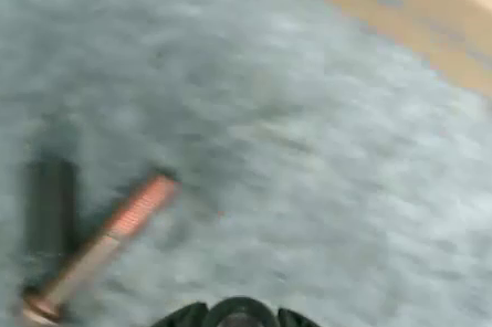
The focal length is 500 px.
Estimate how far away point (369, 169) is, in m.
0.186
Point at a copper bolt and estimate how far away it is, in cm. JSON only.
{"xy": [40, 305], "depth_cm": 18.6}
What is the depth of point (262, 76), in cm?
18.5
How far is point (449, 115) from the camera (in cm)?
18.4
